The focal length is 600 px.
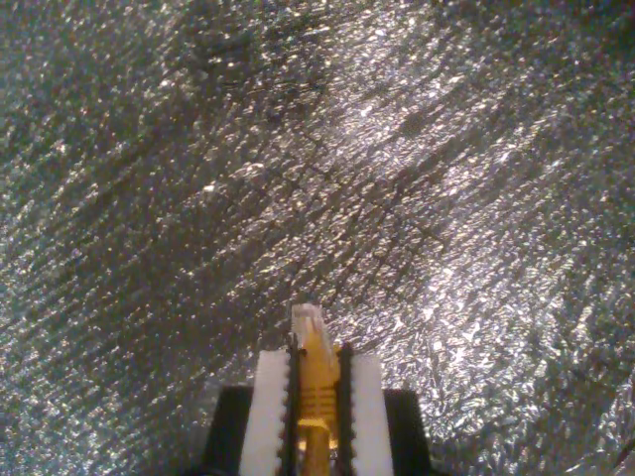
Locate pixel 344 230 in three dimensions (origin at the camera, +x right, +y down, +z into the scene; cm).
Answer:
(0.8, -0.2, 23.5)

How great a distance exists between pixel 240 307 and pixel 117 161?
0.240 ft

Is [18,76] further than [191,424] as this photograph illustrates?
No

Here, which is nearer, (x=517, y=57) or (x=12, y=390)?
(x=517, y=57)

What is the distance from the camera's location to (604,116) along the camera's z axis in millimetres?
226

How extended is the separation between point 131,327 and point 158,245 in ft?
0.119

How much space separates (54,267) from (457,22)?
6.96 inches

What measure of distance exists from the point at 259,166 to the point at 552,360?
142mm

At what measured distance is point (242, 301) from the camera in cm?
24.2

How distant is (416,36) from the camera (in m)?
0.217

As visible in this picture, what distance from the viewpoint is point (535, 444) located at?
0.257 meters

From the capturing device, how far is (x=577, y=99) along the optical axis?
0.734 feet

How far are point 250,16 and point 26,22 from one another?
7.7 cm

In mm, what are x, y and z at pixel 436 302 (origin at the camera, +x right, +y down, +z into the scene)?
(45, 27, 243)

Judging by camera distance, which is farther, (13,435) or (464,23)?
(13,435)

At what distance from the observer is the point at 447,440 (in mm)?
256

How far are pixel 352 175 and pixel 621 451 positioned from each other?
166 mm

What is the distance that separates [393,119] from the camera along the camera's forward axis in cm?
22.5

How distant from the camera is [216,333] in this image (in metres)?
0.245

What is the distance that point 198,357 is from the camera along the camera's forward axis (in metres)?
0.247

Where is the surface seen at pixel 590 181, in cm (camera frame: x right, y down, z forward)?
(10.1, -2.0, 23.2)
